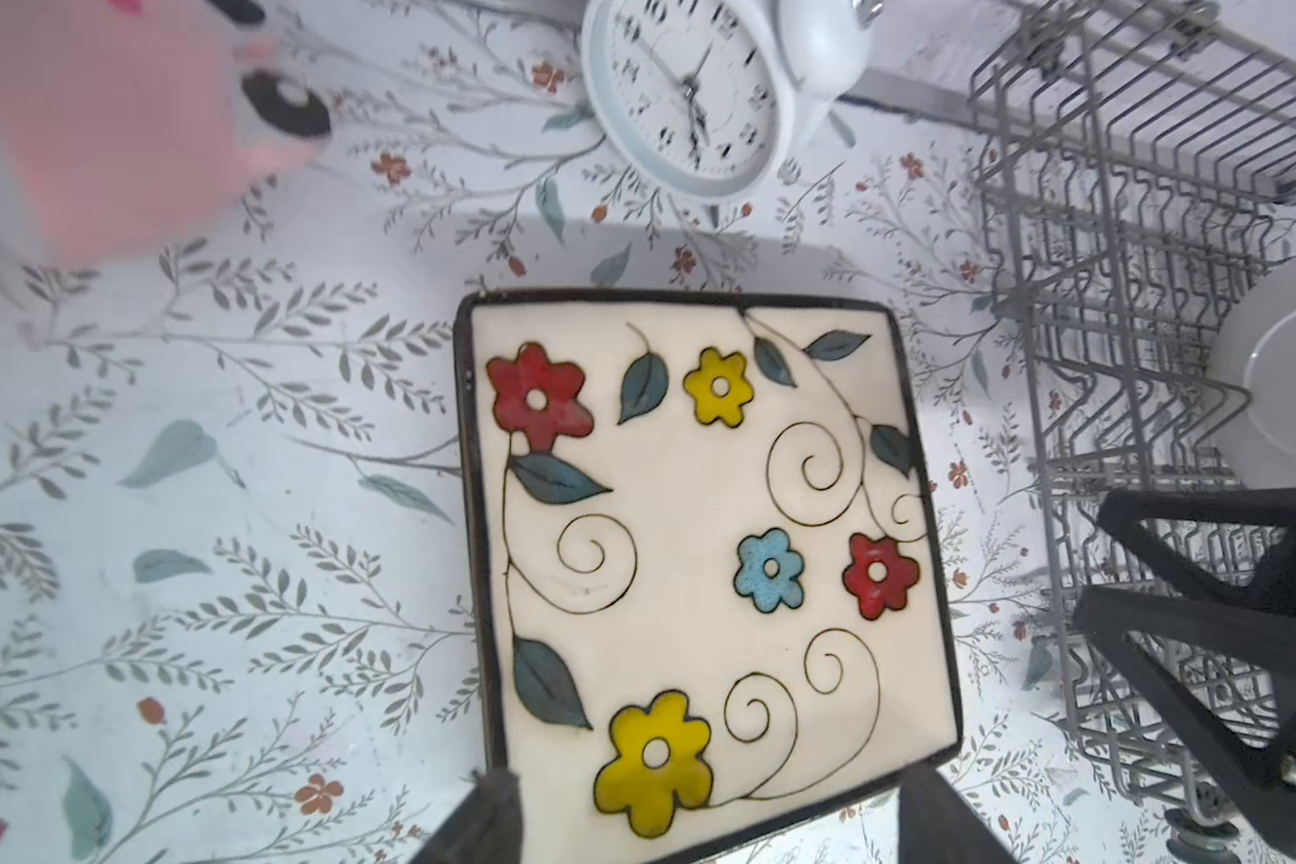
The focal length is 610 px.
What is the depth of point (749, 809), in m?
0.247
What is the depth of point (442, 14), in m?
0.298
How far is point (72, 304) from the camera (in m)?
0.228
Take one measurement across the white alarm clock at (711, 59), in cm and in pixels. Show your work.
Real size ≈ 12.7 cm
Opposite edges: (582, 59), (867, 59)
Size in the image = 867 − 582 = 285 px
